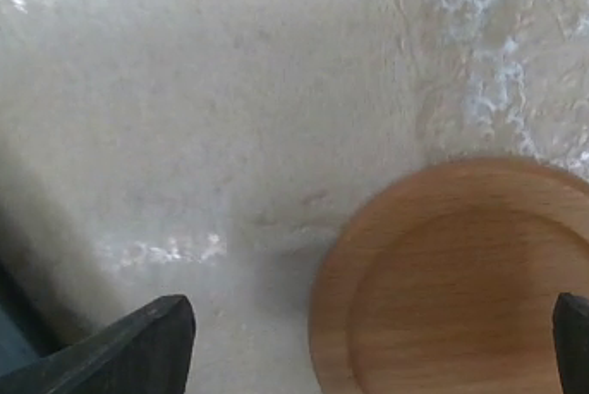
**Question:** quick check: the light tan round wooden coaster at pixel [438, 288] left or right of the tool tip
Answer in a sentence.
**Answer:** Measured against the claw, the light tan round wooden coaster at pixel [438, 288] lies right.

